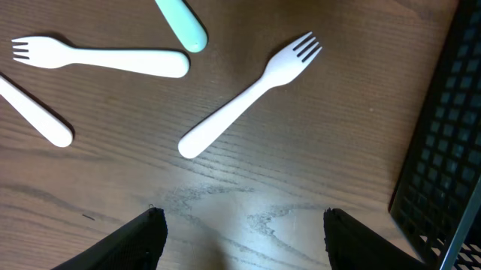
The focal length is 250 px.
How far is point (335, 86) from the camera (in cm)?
21.9
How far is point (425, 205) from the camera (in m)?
0.20
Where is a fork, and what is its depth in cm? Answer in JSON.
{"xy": [291, 60], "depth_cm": 20.7}
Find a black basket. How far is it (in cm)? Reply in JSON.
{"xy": [437, 202], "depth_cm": 18.3}
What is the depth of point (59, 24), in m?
0.21
